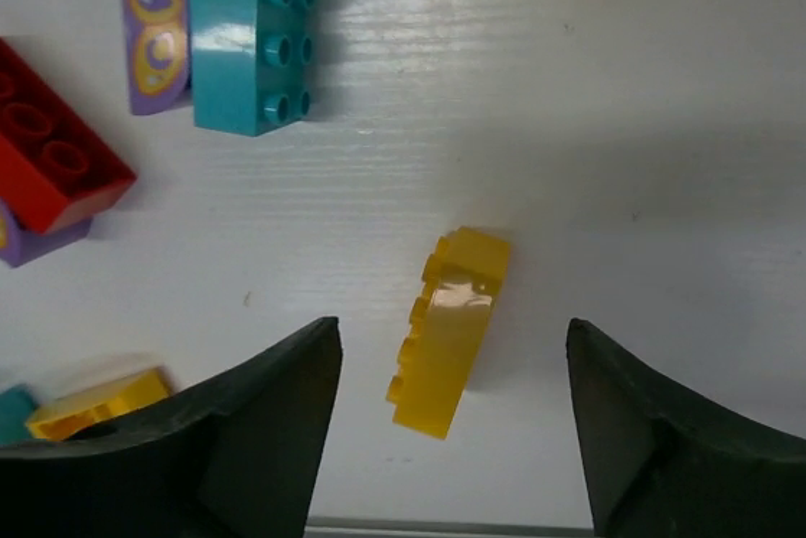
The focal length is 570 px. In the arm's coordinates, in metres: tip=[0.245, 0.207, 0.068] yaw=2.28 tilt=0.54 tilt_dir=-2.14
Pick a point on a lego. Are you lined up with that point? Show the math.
Lego: pixel (466, 266)
Where the gripper would land: (467, 301)
Error right in the picture ≈ -0.001 m
Error up in the picture ≈ 0.010 m
Picture right, in the arm's axes = (cos(yaw), sin(yaw)) = (cos(2.28), sin(2.28)) = (-0.651, 0.759)
Picture up, in the arm's axes = (-sin(yaw), cos(yaw)) = (-0.759, -0.651)
Move = error right · picture right + error up · picture up = -0.001 · (-0.651, 0.759) + 0.010 · (-0.759, -0.651) = (-0.007, -0.007) m
Goal = tip + move = (0.245, 0.207) + (-0.007, -0.007) = (0.238, 0.200) m
Distance to move = √((-0.007)² + (-0.007)²) = 0.010 m
Lined up (within 0.02 m)? 0.010 < 0.02, so yes
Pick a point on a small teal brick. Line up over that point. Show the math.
Small teal brick: pixel (18, 406)
Where the gripper would land: (467, 301)
Error right in the picture ≈ -0.205 m
Error up in the picture ≈ -0.075 m
Picture right, in the arm's axes = (cos(yaw), sin(yaw)) = (cos(2.28), sin(2.28)) = (-0.651, 0.759)
Picture up, in the arm's axes = (-sin(yaw), cos(yaw)) = (-0.759, -0.651)
Move = error right · picture right + error up · picture up = -0.205 · (-0.651, 0.759) + (-0.075) · (-0.759, -0.651) = (0.190, -0.107) m
Goal = tip + move = (0.245, 0.207) + (0.190, -0.107) = (0.435, 0.100) m
Distance to move = √(0.190² + (-0.107)²) = 0.218 m
Already lined up (within 0.02 m)? 0.218 ≥ 0.02, so no
